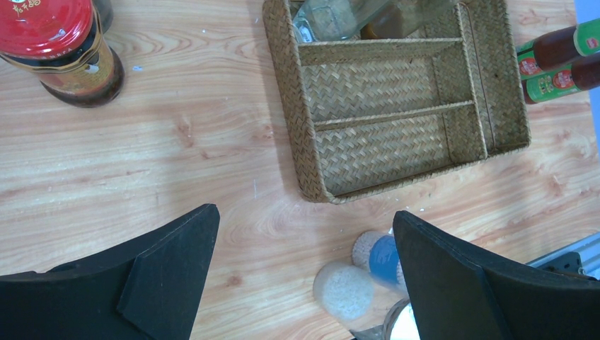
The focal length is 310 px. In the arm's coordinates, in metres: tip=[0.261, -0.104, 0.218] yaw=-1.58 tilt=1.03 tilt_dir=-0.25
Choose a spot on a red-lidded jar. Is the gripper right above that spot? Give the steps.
Red-lidded jar: at (53, 44)
Where the gripper would land: (236, 206)
Error right in the image ≈ -0.132 m
Error up in the image ≈ 0.093 m
Image right, in the arm's axes = (cos(yaw), sin(yaw)) = (cos(-1.58), sin(-1.58)) = (-0.009, -1.000)
Image up, in the arm's axes = (-sin(yaw), cos(yaw)) = (1.000, -0.009)
Move = error right · image right + error up · image up = -0.132 · (-0.009, -1.000) + 0.093 · (1.000, -0.009) = (0.094, 0.131) m
Goal = tip + move = (0.261, -0.104) + (0.094, 0.131) = (0.355, 0.027) m
Distance to move = √(0.094² + 0.131²) = 0.161 m
Lined up (within 0.02 m)? 0.161 ≥ 0.02, so no
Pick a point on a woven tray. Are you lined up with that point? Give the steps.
Woven tray: at (376, 105)
Where the gripper would land: (236, 206)
Error right in the image ≈ 0.182 m
Error up in the image ≈ 0.141 m
Image right, in the arm's axes = (cos(yaw), sin(yaw)) = (cos(-1.58), sin(-1.58)) = (-0.009, -1.000)
Image up, in the arm's axes = (-sin(yaw), cos(yaw)) = (1.000, -0.009)
Move = error right · image right + error up · image up = 0.182 · (-0.009, -1.000) + 0.141 · (1.000, -0.009) = (0.139, -0.183) m
Goal = tip + move = (0.261, -0.104) + (0.139, -0.183) = (0.400, -0.287) m
Distance to move = √(0.139² + (-0.183)²) = 0.230 m
Lined up (within 0.02 m)? 0.230 ≥ 0.02, so no
